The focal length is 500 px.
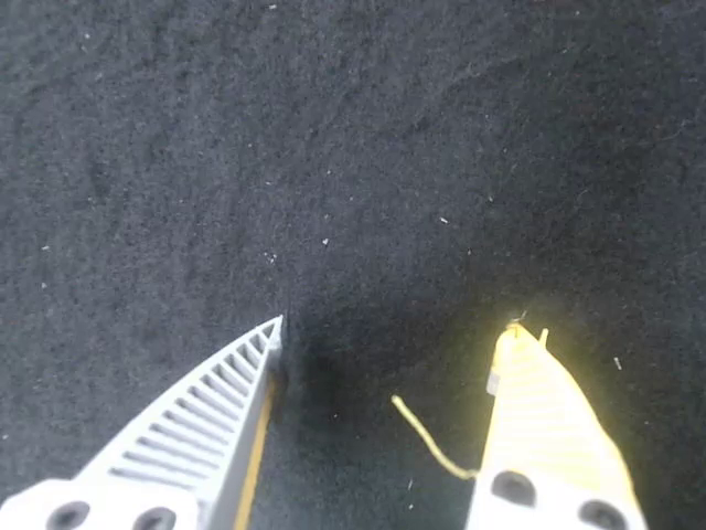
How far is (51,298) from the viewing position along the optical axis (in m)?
0.142

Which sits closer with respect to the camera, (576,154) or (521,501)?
(521,501)

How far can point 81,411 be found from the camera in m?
0.139

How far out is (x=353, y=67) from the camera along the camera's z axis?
0.142 m

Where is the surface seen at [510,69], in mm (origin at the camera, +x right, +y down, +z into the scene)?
(47, -53, 140)

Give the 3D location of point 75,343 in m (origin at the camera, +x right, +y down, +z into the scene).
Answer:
(-0.074, 0.024, 0.140)

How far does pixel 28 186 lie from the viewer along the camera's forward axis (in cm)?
14.5

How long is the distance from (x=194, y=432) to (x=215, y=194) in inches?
2.75

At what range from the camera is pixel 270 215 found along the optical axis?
14.0 cm

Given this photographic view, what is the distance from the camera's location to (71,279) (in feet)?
0.466

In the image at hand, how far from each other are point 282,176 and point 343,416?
6.8 cm

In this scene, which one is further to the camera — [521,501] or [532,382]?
[532,382]

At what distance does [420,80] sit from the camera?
141mm

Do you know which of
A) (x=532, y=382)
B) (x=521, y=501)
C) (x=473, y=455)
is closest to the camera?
(x=521, y=501)

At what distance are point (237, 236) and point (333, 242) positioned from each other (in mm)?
27

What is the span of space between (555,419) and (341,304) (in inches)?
2.42

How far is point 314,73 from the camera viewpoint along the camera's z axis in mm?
143
